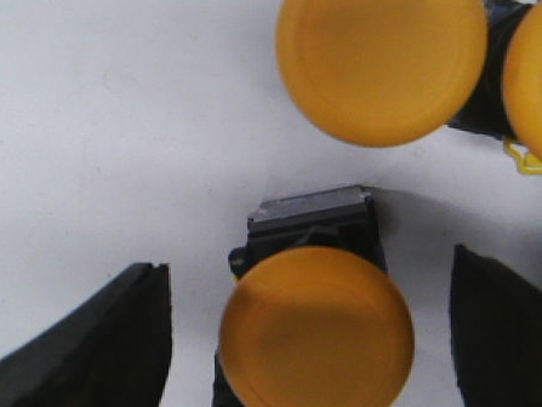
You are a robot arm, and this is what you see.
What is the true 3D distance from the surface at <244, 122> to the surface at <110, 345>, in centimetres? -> approx. 10.4 cm
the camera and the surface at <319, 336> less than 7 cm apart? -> no
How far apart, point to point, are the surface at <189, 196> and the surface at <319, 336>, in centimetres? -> approx. 8.7 cm
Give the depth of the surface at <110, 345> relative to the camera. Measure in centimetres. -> approx. 9.2 cm
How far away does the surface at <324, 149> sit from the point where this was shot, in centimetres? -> approx. 18.4 cm
